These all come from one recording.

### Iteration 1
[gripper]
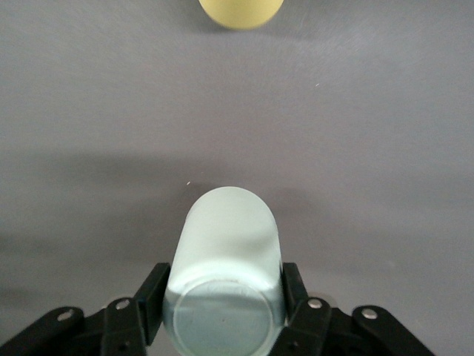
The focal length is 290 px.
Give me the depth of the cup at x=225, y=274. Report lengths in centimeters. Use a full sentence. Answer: The picture puts the cup at x=225, y=274 at a depth of 12.4 cm.
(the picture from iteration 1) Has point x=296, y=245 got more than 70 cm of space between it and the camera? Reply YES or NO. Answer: NO

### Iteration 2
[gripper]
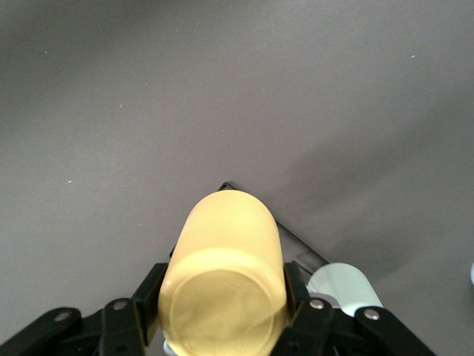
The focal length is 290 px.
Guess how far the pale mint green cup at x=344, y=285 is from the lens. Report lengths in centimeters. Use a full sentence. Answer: Along the camera's viewing axis, the pale mint green cup at x=344, y=285 is 28.6 cm out.
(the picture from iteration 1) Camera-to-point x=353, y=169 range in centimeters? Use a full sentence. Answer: The estimated depth of point x=353, y=169 from the camera is 27.1 cm.
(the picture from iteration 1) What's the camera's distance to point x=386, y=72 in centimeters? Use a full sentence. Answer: The depth of point x=386, y=72 is 24.8 cm.
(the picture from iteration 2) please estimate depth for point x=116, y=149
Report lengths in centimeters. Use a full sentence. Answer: Point x=116, y=149 is at a depth of 38.1 cm.
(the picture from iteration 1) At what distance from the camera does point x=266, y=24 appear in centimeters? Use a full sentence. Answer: The camera is separated from point x=266, y=24 by 23.8 cm.
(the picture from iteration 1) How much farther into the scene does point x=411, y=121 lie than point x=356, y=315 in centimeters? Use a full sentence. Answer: The front-to-back separation from point x=356, y=315 back to point x=411, y=121 is 15.4 cm.
